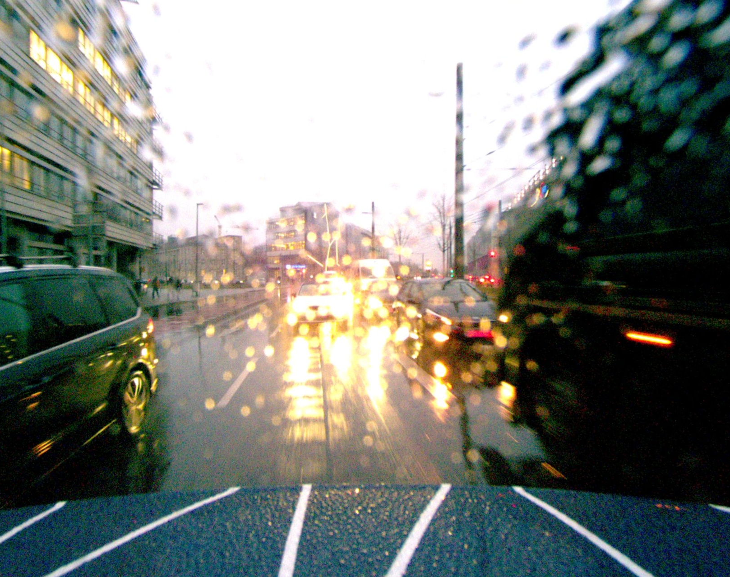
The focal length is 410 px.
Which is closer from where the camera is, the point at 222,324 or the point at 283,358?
the point at 283,358

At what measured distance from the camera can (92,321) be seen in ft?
11.2

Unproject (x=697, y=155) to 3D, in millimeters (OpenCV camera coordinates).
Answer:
(1715, -704, 2425)

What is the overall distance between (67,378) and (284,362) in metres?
5.27

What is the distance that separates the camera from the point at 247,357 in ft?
27.9

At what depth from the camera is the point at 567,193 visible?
9.96 ft

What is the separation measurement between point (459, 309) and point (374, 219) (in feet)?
124

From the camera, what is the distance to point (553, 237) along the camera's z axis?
3.09 m

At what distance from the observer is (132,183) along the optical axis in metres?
31.9

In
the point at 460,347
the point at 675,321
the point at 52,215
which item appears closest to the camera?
the point at 675,321

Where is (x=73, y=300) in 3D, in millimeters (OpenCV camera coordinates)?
(-2513, 104, 3203)

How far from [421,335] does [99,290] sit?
6.35 m

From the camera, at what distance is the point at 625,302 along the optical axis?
251 centimetres

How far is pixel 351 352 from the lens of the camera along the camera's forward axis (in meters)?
8.99

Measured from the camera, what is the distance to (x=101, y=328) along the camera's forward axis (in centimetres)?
347

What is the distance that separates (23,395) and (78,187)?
26.1m

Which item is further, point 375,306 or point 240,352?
point 375,306

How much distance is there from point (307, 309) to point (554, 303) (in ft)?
32.8

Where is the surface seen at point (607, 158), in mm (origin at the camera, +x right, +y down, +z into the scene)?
(1356, -750, 2574)

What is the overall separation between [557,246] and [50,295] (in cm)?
385

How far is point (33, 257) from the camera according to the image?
2003 cm

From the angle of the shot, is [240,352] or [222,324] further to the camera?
[222,324]

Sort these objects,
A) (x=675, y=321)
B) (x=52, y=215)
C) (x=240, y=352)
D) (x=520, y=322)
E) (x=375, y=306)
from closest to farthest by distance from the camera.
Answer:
(x=675, y=321) < (x=520, y=322) < (x=240, y=352) < (x=375, y=306) < (x=52, y=215)
